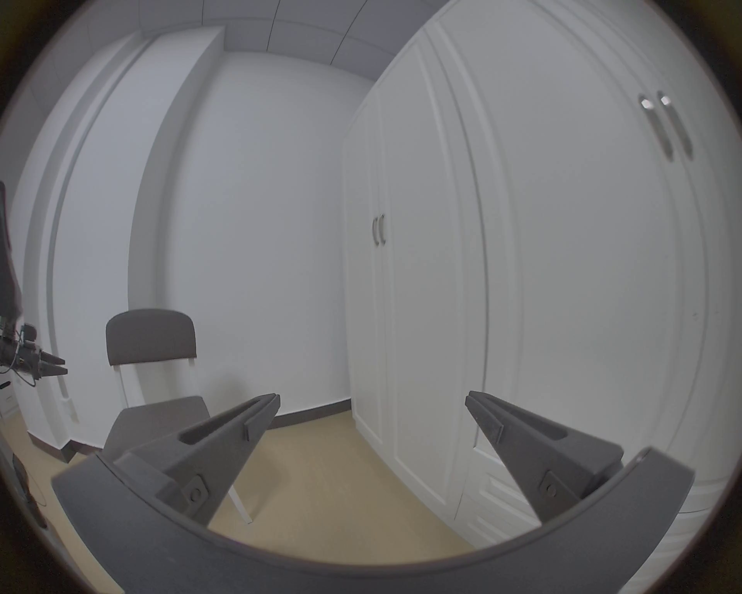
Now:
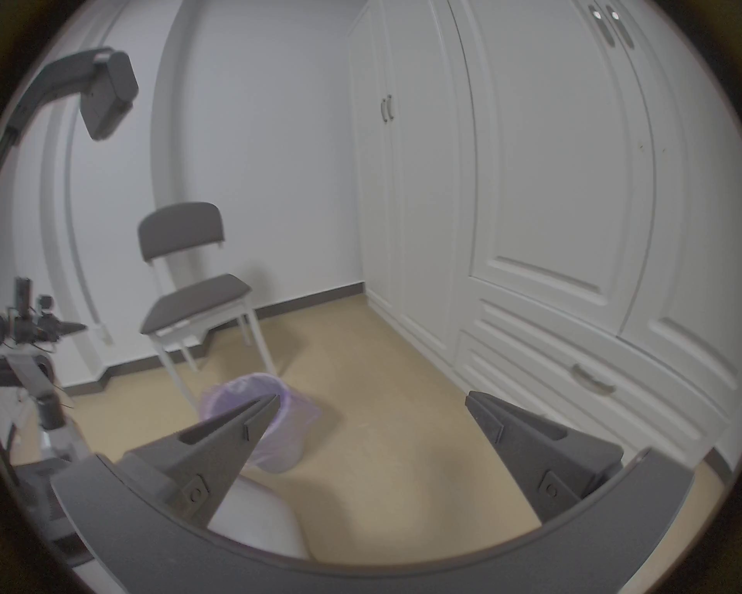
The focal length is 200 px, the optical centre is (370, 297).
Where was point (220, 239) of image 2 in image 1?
[192, 356]
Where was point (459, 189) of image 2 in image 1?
[464, 350]
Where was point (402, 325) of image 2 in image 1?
[394, 464]
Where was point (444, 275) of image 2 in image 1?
[444, 436]
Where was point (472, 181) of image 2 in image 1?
[482, 345]
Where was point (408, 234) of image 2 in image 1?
[402, 378]
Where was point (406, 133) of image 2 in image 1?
[400, 264]
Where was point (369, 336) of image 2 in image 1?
[356, 473]
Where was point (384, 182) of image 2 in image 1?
[375, 312]
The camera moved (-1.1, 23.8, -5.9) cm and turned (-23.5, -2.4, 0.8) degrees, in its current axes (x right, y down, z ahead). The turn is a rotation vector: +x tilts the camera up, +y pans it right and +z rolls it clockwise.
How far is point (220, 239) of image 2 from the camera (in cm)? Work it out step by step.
Same point in image 1: (192, 356)
Lens distortion: too large to triangulate
Estimated depth ~ 77.6 cm
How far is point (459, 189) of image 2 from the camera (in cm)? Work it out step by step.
Same point in image 1: (464, 350)
Lens distortion: too large to triangulate
Estimated depth ~ 48.8 cm
